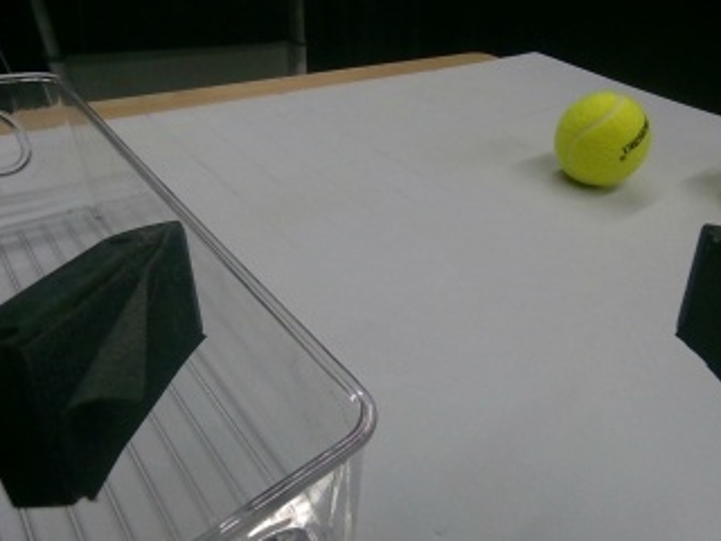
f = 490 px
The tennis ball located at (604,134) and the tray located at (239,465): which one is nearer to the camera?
the tray
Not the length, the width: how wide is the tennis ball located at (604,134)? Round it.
6 centimetres
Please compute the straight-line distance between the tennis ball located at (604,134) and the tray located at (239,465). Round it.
30 centimetres
